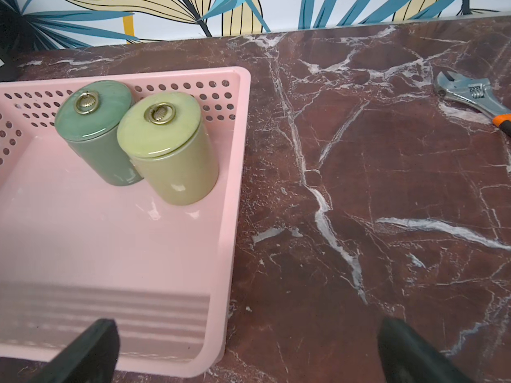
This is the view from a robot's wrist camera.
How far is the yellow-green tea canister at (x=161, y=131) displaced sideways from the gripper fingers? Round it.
7 cm to the left
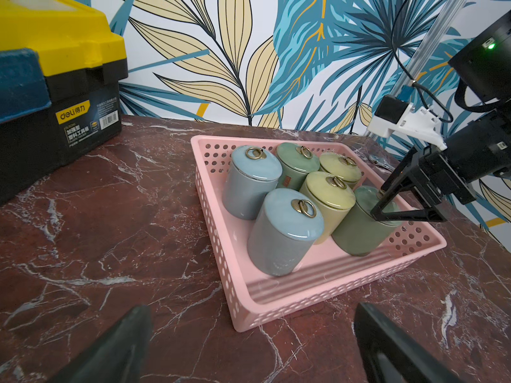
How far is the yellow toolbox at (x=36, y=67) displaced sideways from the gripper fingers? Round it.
23 cm to the left
